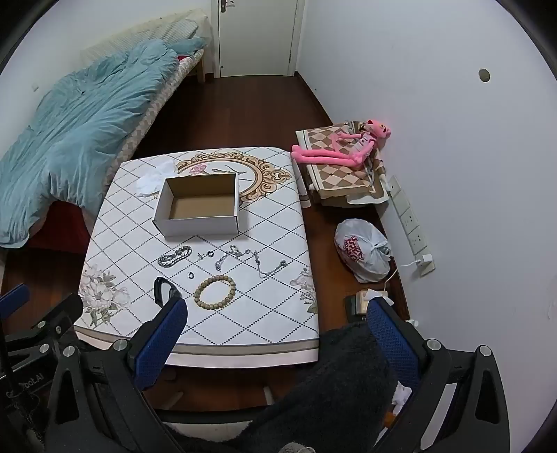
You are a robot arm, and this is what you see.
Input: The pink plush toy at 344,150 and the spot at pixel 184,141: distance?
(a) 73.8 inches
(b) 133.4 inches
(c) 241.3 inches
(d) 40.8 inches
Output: d
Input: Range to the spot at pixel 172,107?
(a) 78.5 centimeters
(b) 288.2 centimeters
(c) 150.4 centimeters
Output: c
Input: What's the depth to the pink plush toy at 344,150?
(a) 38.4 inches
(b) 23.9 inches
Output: a
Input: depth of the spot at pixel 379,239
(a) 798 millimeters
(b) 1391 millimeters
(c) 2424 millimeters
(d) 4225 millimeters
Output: a
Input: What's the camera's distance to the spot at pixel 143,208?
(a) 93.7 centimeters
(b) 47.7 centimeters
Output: b
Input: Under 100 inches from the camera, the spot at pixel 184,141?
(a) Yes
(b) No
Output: a
